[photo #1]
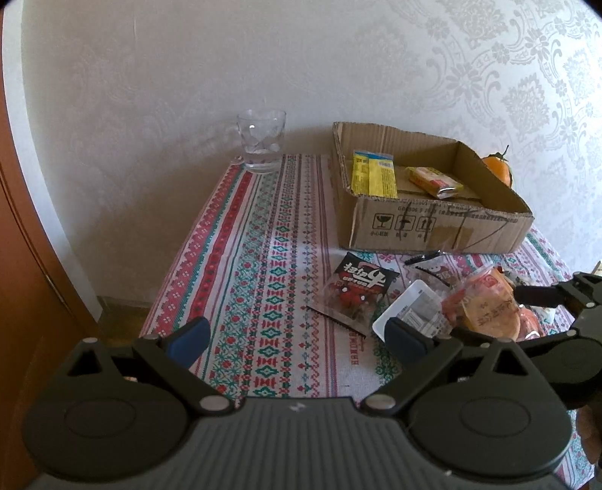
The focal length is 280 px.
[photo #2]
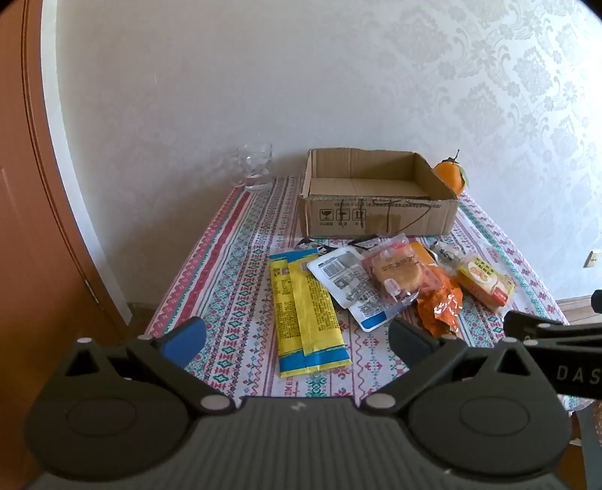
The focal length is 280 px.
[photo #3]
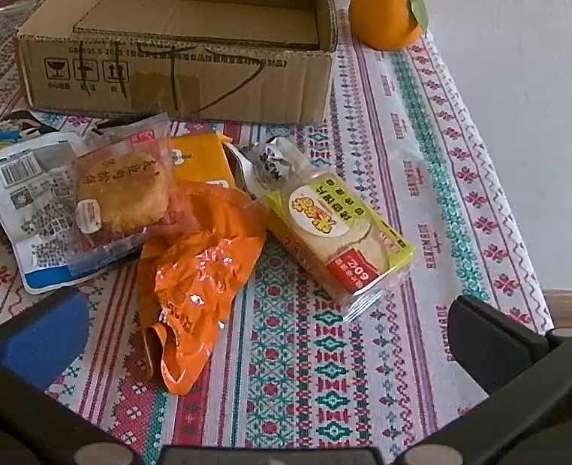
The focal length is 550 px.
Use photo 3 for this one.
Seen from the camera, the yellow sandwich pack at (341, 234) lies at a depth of 326 mm.
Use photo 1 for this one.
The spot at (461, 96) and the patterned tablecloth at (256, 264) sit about 483 mm from each other.
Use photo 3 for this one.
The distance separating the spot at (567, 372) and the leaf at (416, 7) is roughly 533 mm.
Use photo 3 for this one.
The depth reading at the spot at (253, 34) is 550 mm.
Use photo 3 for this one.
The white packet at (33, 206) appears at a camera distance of 322 mm.
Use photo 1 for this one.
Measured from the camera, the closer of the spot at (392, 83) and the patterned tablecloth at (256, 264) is the patterned tablecloth at (256, 264).
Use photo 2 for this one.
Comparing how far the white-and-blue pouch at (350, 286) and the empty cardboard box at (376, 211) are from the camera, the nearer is the white-and-blue pouch.
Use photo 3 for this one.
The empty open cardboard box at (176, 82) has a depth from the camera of 404 mm.
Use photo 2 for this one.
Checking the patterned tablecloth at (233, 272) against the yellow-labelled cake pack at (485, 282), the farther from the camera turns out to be the patterned tablecloth.
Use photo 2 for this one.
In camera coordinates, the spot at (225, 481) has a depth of 36 mm.
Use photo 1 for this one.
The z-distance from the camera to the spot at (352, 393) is 183 mm.
